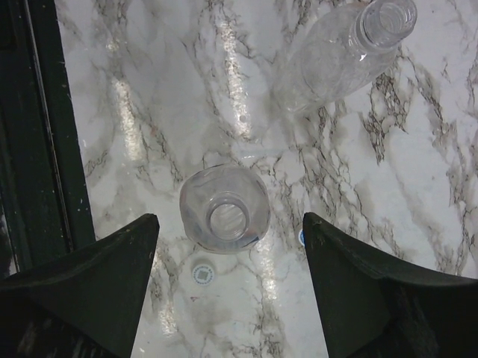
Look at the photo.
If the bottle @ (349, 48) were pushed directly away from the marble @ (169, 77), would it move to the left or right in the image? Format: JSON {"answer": "right"}
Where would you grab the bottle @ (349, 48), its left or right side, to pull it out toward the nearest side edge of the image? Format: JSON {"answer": "right"}
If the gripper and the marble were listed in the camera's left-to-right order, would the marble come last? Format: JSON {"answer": "no"}
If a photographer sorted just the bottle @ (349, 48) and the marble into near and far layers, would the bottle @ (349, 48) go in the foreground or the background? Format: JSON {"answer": "the foreground"}
